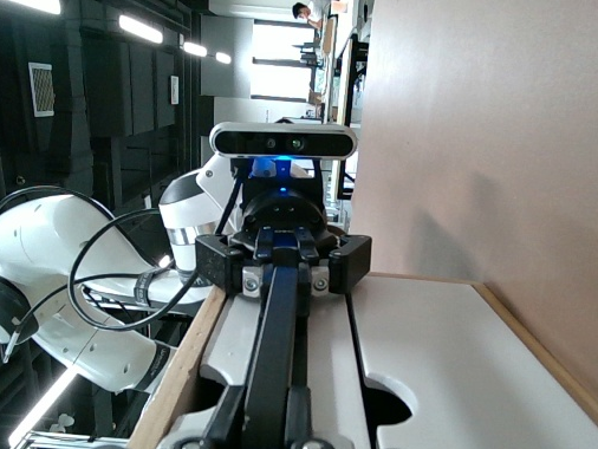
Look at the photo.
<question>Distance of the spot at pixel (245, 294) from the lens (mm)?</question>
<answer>About 278 millimeters.</answer>
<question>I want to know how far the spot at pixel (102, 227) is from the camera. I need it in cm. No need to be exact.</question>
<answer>About 53 centimeters.</answer>
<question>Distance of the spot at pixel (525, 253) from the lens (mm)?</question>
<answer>About 302 millimeters.</answer>
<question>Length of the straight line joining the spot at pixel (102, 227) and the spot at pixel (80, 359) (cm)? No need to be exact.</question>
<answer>About 31 centimeters.</answer>
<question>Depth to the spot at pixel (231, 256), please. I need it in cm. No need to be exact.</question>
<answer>About 28 centimeters.</answer>
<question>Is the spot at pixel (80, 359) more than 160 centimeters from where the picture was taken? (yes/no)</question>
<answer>No.</answer>
